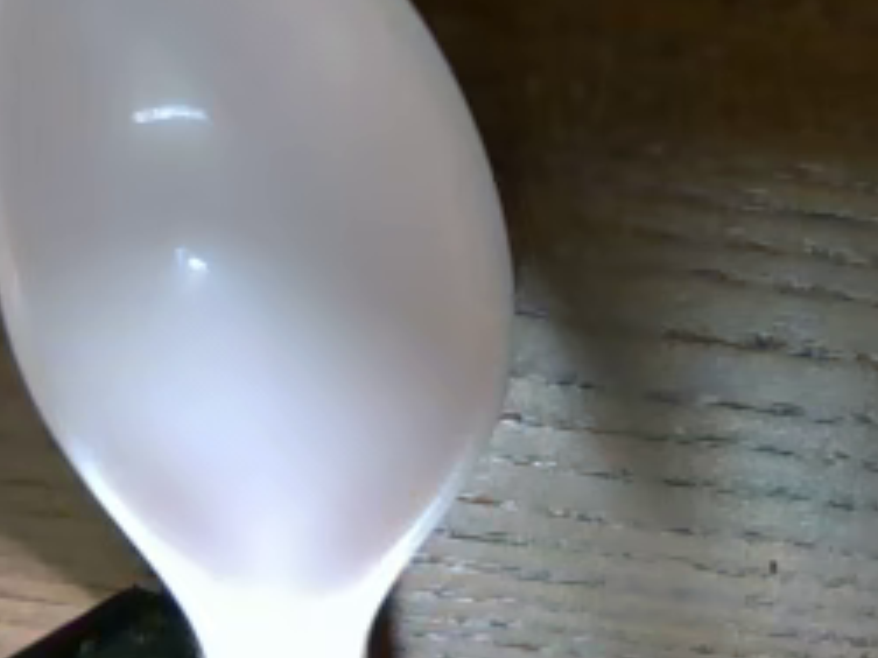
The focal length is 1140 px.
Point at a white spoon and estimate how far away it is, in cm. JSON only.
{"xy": [236, 194], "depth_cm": 6.7}
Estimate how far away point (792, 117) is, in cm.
7.5
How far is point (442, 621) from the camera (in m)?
0.099
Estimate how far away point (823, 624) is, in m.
0.100
